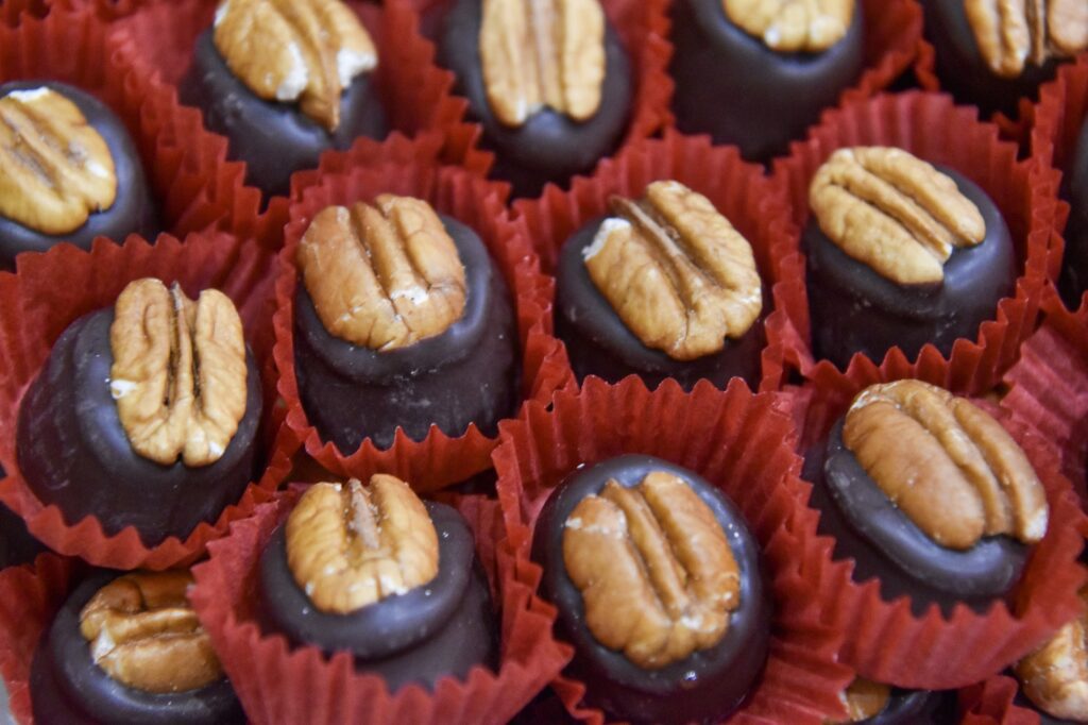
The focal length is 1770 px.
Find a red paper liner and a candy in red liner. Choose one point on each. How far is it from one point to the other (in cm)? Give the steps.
Red paper liner: pixel (721, 458), depth ≈ 21.7 cm
Candy in red liner: pixel (508, 265), depth ≈ 23.2 cm
Difference across the image ≈ 3.6 cm
Depth difference = 23.2 − 21.7 = 1.5 cm
Total distance = √(difference across the image² + depth difference²) = √(3.6² + 1.5²) = 3.9 cm
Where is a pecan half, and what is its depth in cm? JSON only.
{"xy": [945, 462], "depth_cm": 20.2}
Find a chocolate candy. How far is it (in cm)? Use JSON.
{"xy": [689, 673], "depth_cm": 19.4}
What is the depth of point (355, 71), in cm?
23.9
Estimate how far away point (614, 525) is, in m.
0.20
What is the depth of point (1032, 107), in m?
0.25
